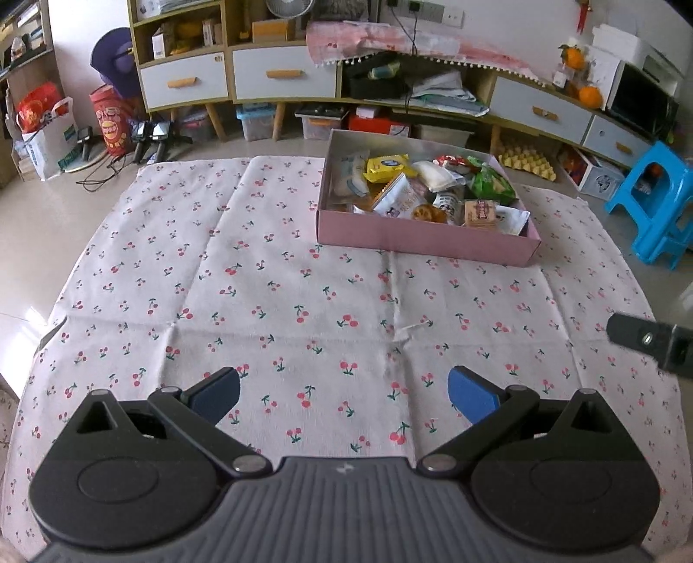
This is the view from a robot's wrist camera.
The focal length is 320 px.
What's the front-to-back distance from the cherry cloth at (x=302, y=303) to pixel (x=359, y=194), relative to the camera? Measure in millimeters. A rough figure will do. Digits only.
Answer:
58
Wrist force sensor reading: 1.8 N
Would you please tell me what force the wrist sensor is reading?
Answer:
1.8 N
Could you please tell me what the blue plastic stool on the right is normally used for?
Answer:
Sitting on
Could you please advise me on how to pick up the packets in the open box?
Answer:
Grip each packet gently so that its wrapper does not tear and its contents are not crushed.
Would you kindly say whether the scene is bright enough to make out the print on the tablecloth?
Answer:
Yes, the scene is well lit and the print can be seen clearly.
